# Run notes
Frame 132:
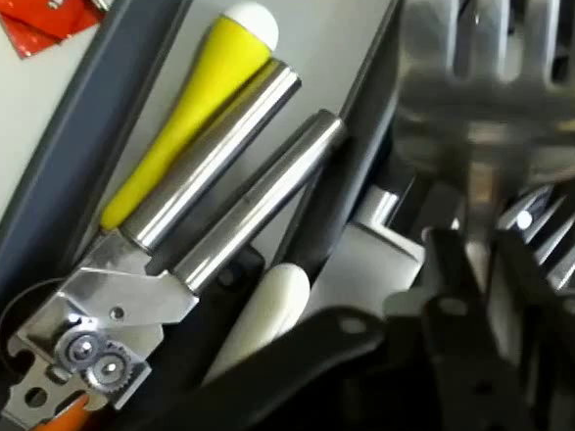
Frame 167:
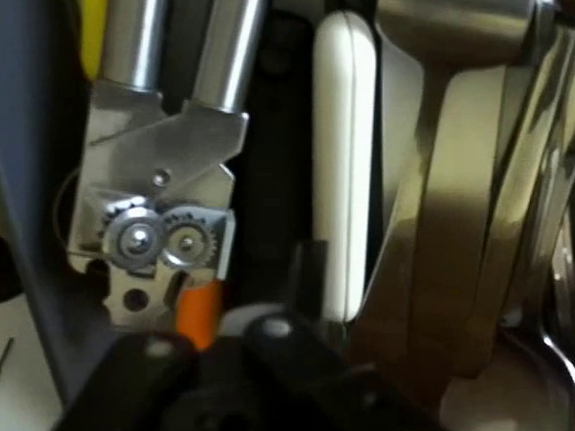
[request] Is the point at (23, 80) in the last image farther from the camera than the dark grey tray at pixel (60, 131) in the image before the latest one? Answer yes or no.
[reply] No
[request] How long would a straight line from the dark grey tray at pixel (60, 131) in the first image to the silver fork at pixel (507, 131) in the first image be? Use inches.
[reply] 7.7
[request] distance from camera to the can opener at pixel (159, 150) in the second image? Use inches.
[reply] 9.1
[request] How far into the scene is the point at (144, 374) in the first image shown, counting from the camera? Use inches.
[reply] 11.7
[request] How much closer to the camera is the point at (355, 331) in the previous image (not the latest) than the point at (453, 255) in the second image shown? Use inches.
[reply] 4.8
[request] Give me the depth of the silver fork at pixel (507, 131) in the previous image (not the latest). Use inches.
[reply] 5.7
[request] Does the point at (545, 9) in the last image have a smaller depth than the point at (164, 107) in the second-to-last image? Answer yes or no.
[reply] Yes
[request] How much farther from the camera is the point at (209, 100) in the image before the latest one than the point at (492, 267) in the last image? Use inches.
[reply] 2.8
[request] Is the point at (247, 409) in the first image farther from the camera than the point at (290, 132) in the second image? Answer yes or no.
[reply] No
